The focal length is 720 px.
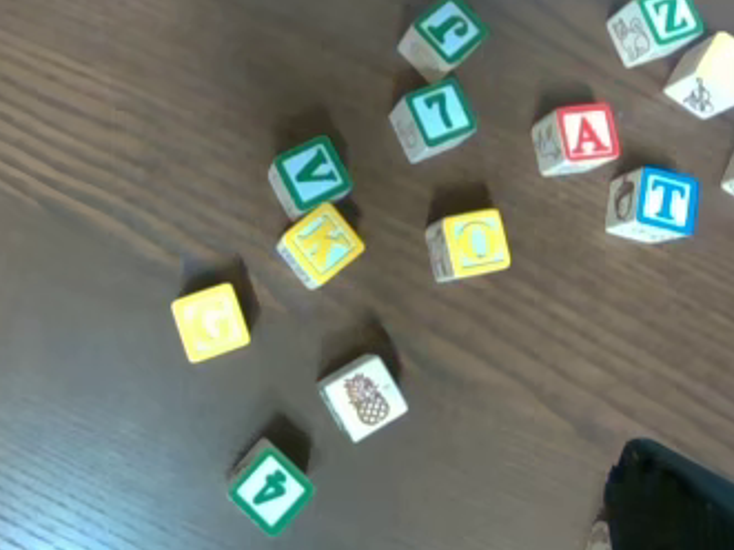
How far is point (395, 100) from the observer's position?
39.5 centimetres

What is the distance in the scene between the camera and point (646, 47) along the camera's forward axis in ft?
1.334

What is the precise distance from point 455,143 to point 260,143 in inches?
4.04

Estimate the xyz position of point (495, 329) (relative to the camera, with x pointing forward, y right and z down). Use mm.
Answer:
(394, 65, 28)

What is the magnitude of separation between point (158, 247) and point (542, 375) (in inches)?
8.27

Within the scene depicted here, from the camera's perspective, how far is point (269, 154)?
37.7cm

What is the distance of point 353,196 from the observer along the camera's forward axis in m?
0.384

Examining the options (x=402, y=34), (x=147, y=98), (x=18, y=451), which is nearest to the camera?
(x=18, y=451)

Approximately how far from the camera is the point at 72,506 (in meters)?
0.339

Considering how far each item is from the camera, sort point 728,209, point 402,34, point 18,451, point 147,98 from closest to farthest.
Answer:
point 18,451
point 147,98
point 402,34
point 728,209

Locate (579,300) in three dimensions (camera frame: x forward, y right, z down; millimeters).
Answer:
(406, 111, 13)

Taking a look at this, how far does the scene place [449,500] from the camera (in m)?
0.380

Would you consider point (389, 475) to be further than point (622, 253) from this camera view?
No

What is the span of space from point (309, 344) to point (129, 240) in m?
0.106

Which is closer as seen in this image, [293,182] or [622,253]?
[293,182]

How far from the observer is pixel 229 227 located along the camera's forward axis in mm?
368

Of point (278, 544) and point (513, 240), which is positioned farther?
point (513, 240)

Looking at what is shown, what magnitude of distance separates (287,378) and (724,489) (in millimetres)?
293

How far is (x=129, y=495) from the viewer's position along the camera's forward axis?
13.59 inches

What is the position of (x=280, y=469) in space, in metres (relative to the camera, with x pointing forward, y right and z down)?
(0.334, -0.041, 0.088)

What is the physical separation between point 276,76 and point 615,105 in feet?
0.628

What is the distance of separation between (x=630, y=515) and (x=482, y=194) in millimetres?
311

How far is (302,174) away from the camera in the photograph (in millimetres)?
349
